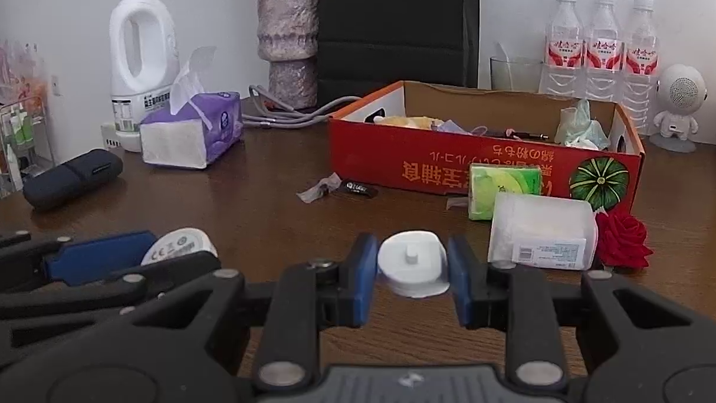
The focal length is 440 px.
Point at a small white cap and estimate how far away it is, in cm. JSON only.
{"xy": [412, 260], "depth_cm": 12.8}
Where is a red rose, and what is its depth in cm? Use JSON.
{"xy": [622, 236], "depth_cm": 31.0}
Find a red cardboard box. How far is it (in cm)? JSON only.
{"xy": [389, 156], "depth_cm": 45.8}
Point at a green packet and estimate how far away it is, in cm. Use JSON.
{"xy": [488, 180], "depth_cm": 39.5}
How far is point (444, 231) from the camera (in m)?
0.388
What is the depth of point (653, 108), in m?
0.630
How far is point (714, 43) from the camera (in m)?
0.593
